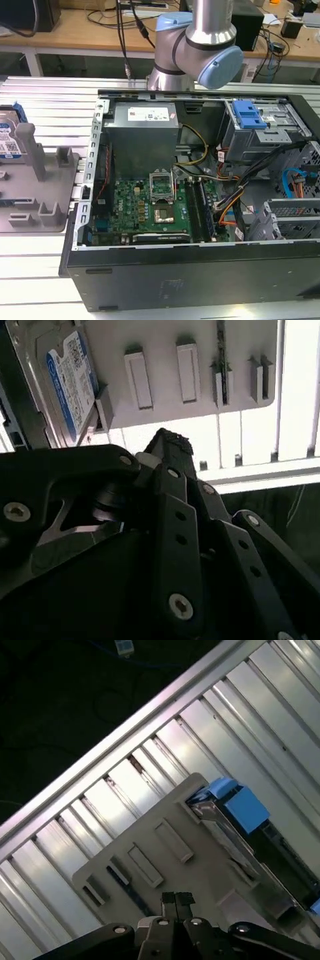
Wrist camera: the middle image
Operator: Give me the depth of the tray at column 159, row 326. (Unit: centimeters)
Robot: 27.2cm
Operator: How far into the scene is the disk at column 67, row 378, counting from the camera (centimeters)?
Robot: 21.0cm
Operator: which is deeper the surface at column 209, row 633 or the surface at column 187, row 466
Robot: the surface at column 187, row 466
